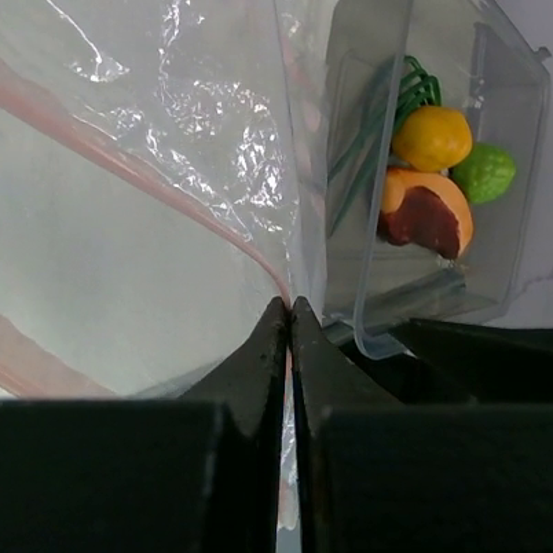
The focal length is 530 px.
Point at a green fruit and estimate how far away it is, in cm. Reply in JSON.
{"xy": [483, 176], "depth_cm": 65.6}
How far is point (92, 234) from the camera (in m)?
0.29
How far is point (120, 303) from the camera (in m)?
0.32
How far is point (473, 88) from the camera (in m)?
0.71
